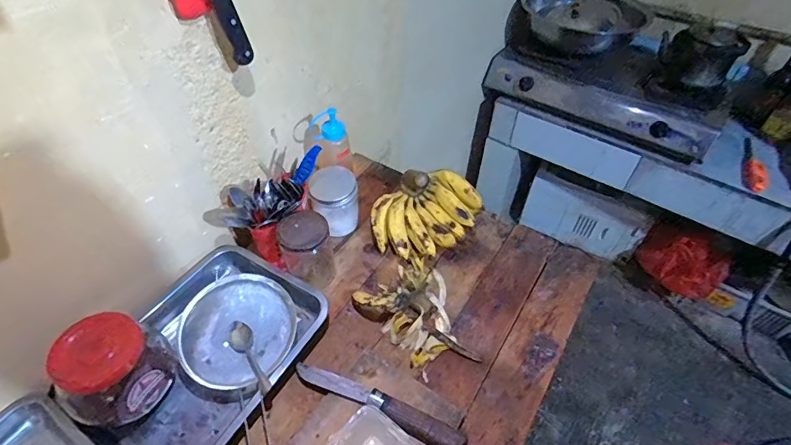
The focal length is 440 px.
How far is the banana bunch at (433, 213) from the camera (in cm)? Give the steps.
Edges: (381, 253), (462, 176)
Real size across the view ≈ 20.8 cm
Size in the image = √((462 − 381)² + (253 − 176)²) = 112 px
Depth = focal length × real size / size in the image = 440 × 20.8 / 112 = 81.7 cm
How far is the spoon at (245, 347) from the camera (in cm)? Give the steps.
Edges: (238, 321), (263, 396)
Real size across the view ≈ 12.0 cm
Size in the image = √((263 − 238)² + (396 − 321)²) = 79 px
Depth = focal length × real size / size in the image = 440 × 12.0 / 79 = 66.8 cm
